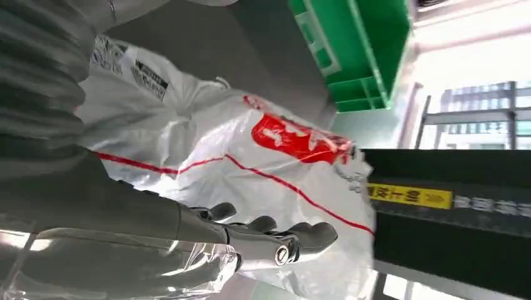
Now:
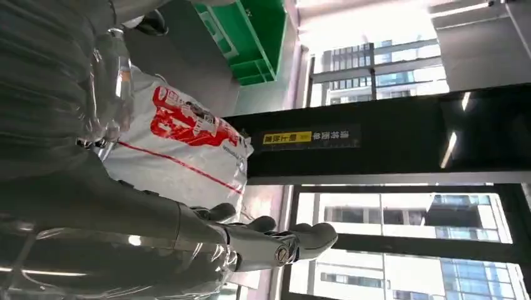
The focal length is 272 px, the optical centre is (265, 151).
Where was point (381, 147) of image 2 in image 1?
out of view
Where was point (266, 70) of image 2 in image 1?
[376, 92]
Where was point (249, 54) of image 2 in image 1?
[355, 70]
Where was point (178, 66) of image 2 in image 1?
[254, 74]
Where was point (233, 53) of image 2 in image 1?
[333, 68]
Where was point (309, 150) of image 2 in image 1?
[443, 225]
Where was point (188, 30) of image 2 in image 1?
[277, 31]
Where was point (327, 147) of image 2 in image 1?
[487, 228]
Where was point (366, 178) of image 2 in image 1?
out of view
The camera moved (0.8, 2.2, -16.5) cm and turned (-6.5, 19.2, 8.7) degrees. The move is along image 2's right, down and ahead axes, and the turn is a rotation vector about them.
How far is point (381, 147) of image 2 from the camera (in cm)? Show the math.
In image 1: out of view, so can't triangulate
Depth: about 43.7 cm
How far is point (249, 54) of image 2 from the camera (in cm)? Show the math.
In image 1: (355, 70)
Lens distortion: small
Corrected for the turn = (355, 70) rotated by (6.5, -19.2, -8.7) degrees = (247, 34)
Disparity in y = 34 - 54 = -20 px
Pixels from centre = 34 - 151 = -117 px
Depth = (focal length * move down - pixels from centre * move ahead) / disparity = (272 * 2.2 - (-117) * (-16.5)) / (-20) = (598.4 - 1930.5) / (-20) = -1332.1 / (-20) = 66.6 cm
